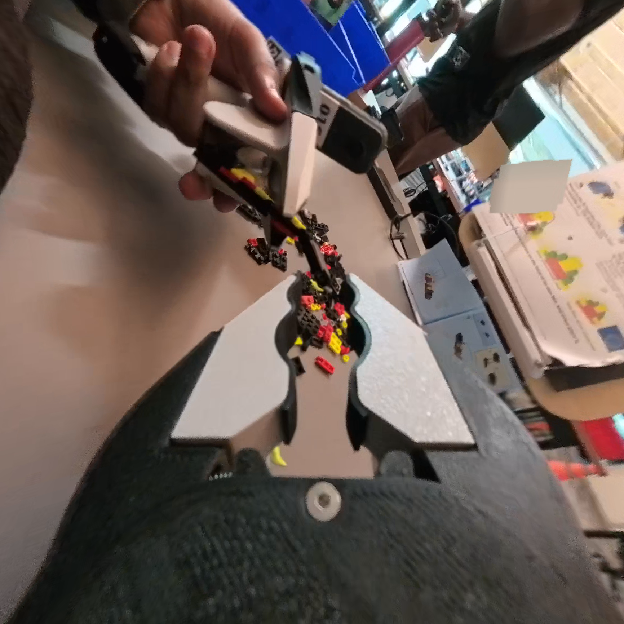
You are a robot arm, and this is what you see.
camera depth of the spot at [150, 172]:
22 cm
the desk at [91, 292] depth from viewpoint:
17 cm
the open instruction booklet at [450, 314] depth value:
48 cm
